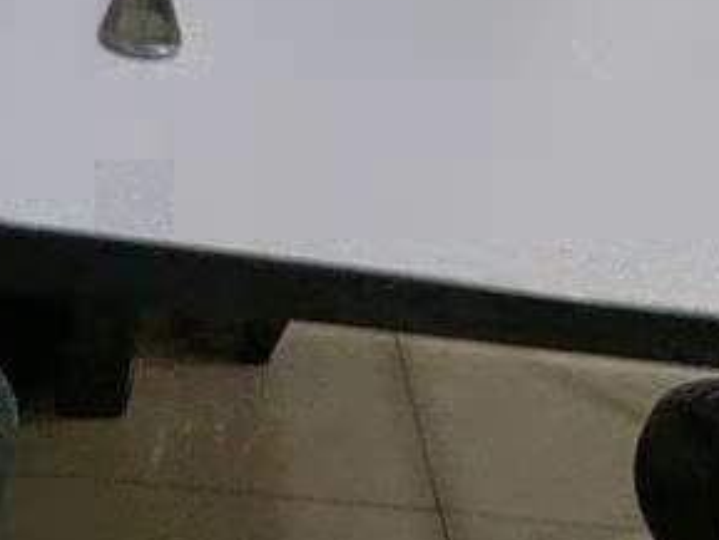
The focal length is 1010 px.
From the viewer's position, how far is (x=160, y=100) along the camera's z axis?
9.67 inches

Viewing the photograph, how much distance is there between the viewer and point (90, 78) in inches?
9.66

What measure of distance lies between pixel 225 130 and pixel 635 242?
0.102 metres

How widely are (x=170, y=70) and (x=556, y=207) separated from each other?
103 millimetres

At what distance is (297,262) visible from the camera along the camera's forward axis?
0.213m

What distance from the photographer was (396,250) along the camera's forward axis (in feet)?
0.736

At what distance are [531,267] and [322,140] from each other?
0.060 meters

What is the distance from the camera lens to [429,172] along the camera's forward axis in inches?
9.93

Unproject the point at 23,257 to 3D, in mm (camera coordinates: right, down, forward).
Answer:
(-68, -3, 200)

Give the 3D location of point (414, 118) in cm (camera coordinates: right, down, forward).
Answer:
(1.4, -3.9, 27.1)

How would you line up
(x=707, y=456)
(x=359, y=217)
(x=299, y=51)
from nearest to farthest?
(x=707, y=456) → (x=359, y=217) → (x=299, y=51)

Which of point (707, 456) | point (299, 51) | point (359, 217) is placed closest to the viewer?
point (707, 456)

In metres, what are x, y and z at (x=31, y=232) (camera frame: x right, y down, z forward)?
(-0.066, -0.008, 0.197)

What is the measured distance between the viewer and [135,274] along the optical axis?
0.206 metres

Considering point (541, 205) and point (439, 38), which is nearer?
point (541, 205)

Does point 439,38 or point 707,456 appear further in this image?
point 439,38

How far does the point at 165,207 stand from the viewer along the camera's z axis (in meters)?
0.214

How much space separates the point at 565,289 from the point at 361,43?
108 mm

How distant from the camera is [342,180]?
239 mm

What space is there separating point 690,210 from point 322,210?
10.2 cm

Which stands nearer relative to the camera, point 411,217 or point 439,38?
point 411,217

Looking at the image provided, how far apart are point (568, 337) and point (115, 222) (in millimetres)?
106

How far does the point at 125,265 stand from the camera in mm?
205
